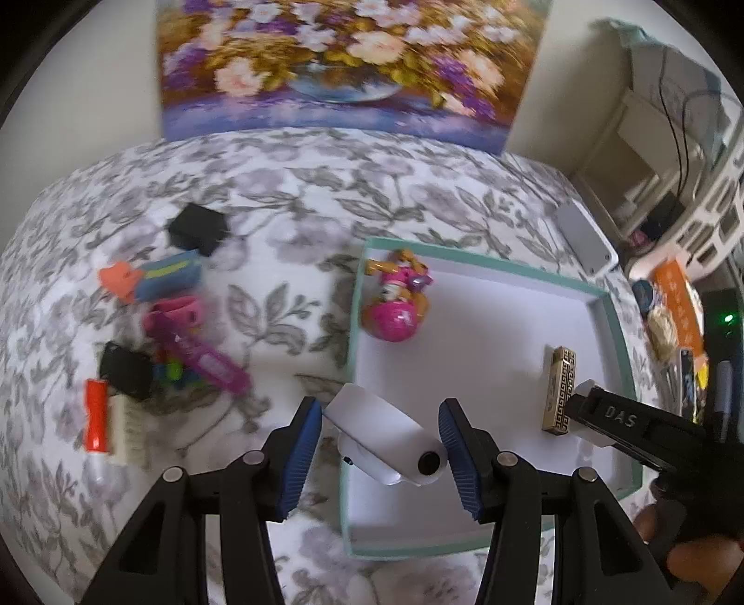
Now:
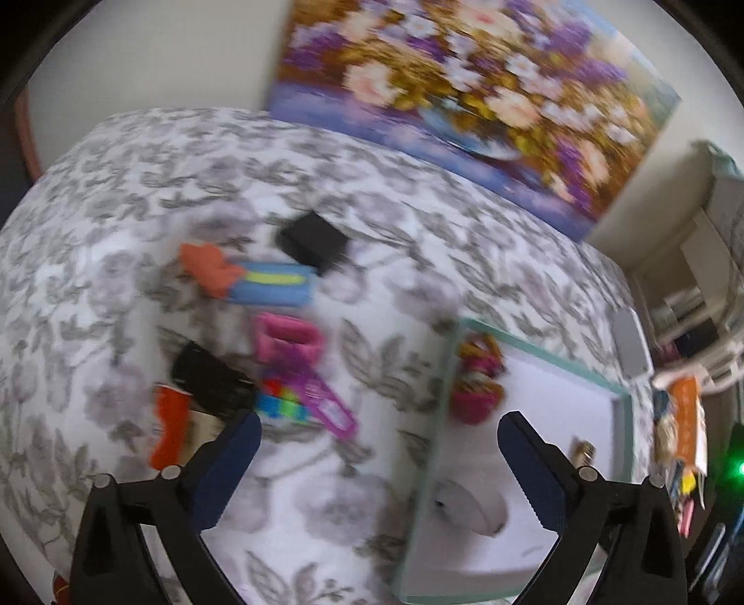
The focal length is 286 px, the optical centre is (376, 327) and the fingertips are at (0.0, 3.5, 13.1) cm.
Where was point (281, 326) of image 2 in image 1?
[167, 305]
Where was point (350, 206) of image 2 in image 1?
[232, 188]
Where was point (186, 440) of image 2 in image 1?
[107, 424]
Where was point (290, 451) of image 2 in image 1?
[197, 417]
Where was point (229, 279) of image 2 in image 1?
[133, 283]
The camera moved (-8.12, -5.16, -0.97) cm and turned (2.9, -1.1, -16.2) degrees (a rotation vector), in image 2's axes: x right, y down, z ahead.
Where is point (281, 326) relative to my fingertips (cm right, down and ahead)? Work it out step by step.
Same point in image 1: (167, 305)
Lens distortion: too large to triangulate
Depth by eye ≈ 19.5 cm
Right of the camera ≈ -6.8 cm
Down from the camera ≈ -0.1 cm
From the fingertips = (right, down, depth) − fingertips = (-6.8, -0.1, 19.5) − (0.0, 3.5, 13.1) = (-6.8, -3.6, 6.4) cm
Between the fingers? no
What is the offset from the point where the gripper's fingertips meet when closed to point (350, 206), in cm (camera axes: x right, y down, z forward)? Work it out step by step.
Same point in image 1: (232, 188)
Lens distortion: too large to triangulate
Depth by eye ≈ 28.4 cm
Right of the camera ≈ -2.8 cm
Down from the camera ≈ -12.9 cm
From the fingertips = (right, down, depth) − fingertips = (-2.8, -12.9, 28.4) − (0.0, 3.5, 13.1) = (-2.8, -16.4, 15.3) cm
Between the fingers? no
